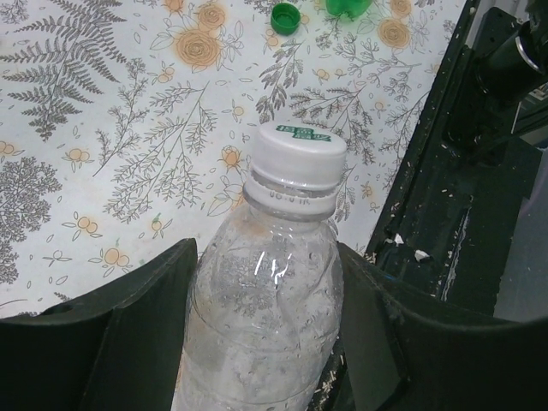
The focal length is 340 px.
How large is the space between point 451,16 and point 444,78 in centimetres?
8.8

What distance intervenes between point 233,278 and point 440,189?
0.308 meters

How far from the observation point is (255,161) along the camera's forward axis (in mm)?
103

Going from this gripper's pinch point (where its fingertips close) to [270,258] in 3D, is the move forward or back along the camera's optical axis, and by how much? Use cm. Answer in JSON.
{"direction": "back", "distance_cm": 4.2}

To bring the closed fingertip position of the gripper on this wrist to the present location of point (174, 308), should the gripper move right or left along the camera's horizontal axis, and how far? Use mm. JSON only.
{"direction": "left", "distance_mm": 31}

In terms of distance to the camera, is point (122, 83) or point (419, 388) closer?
point (419, 388)

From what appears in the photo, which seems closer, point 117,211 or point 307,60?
point 117,211

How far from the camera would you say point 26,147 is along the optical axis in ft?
0.923

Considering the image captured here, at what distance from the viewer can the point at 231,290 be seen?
0.355 ft

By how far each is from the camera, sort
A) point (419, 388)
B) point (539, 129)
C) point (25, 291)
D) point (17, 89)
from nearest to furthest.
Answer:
1. point (419, 388)
2. point (25, 291)
3. point (17, 89)
4. point (539, 129)

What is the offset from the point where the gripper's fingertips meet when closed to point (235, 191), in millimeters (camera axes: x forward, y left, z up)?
(155, 27, 34)

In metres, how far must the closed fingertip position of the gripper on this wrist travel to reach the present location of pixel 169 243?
0.159

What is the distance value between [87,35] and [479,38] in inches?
16.87

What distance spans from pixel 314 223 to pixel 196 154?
8.69 inches

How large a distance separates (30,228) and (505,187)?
1.505ft

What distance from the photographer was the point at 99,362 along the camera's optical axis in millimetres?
66

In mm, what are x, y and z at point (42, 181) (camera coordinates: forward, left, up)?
(277, 188, 22)

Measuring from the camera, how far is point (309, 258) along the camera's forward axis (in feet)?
0.359

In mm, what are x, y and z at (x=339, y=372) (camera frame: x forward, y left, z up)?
(298, -65, -147)

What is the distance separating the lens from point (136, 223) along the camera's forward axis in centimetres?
28.3

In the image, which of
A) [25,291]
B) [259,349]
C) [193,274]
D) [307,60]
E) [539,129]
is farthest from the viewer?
[539,129]

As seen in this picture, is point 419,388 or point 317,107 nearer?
point 419,388

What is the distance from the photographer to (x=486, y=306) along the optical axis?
324 millimetres

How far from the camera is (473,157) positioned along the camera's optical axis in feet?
1.168

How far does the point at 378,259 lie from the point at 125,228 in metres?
0.233

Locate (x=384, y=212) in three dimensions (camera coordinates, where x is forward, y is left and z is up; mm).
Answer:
(332, -116, -4)

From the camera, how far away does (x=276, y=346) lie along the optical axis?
4.28 inches
